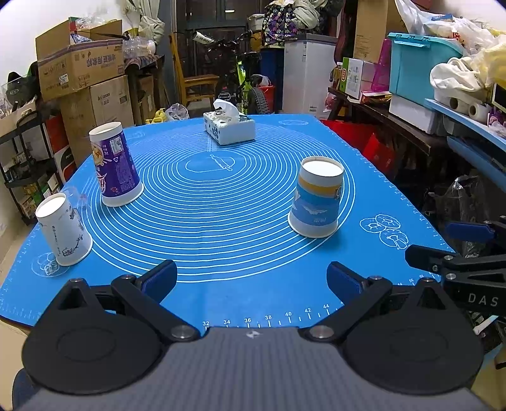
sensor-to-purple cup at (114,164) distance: 307 mm
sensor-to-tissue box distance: 499 mm
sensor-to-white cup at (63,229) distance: 217 mm
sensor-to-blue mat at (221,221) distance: 313 mm
